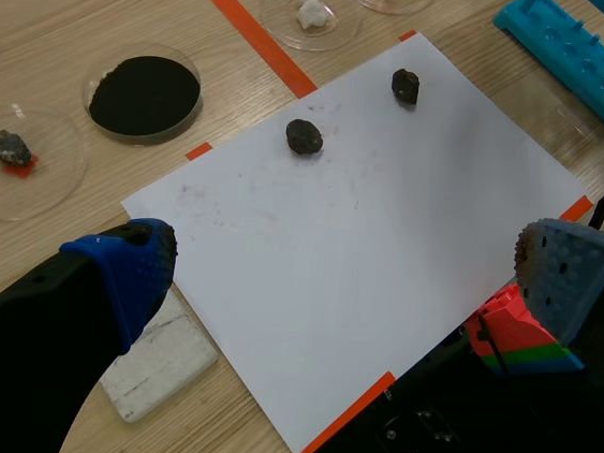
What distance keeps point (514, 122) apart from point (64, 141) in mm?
364

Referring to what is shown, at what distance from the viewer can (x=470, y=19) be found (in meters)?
0.406

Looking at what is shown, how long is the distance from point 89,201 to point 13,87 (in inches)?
4.76

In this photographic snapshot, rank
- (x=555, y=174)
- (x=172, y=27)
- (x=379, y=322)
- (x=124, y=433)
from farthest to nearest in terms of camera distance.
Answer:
(x=172, y=27)
(x=555, y=174)
(x=379, y=322)
(x=124, y=433)

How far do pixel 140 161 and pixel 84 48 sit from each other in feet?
0.393

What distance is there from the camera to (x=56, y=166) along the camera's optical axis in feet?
1.023

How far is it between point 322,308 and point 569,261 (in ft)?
0.673

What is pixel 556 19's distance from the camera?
392mm

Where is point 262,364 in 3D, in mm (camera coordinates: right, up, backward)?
(-25, -88, -267)

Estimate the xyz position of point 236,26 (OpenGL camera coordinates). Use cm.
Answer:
(-5.7, 17.6, -37.8)

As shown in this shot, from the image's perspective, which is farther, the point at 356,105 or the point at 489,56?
the point at 489,56

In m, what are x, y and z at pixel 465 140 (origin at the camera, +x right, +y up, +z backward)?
(0.135, 0.072, -0.349)

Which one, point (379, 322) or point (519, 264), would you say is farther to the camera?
point (379, 322)

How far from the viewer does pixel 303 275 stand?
0.293 meters

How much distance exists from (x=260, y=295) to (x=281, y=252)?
0.034 m

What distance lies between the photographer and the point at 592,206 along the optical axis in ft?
1.104

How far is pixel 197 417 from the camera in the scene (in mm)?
252

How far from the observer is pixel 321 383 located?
0.868 ft

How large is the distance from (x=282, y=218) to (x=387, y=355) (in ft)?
0.394

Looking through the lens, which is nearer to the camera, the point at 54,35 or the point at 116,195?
the point at 116,195

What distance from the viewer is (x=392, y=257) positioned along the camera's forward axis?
0.303 metres

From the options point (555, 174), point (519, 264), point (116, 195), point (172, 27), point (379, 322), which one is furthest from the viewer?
point (172, 27)

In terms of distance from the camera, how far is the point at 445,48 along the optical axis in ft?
1.277
